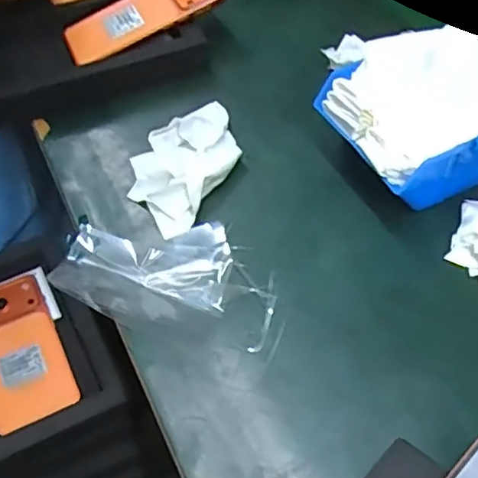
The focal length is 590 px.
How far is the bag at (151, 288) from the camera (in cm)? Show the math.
Edges: (79, 225), (280, 341)
Real size ≈ 17.3 cm
Apparent size = √((280 - 79)² + (341 - 225)²) = 232 px
Depth = focal length × real size / apparent size = 590 × 17.3 / 232 = 44.0 cm
